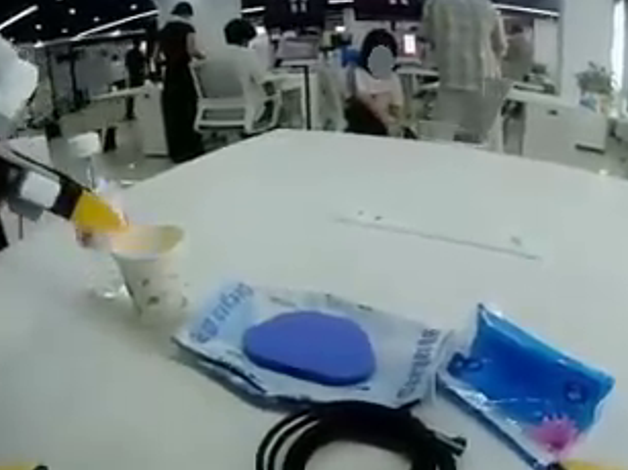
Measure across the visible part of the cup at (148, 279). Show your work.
Real size ≈ 9.7 cm
Edges: (145, 224), (151, 324)
Size in the image = sqrt((151 - 145)^2 + (324 - 224)^2) = 100 px
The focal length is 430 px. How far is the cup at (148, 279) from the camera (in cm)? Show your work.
Depth = focal length * real size / size in the image = 430 * 9.7 / 100 = 41.7 cm
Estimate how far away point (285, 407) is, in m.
0.306
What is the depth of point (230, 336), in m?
0.369
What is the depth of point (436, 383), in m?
0.315
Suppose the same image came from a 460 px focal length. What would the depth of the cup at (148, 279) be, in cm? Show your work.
Depth = focal length * real size / size in the image = 460 * 9.7 / 100 = 44.6 cm
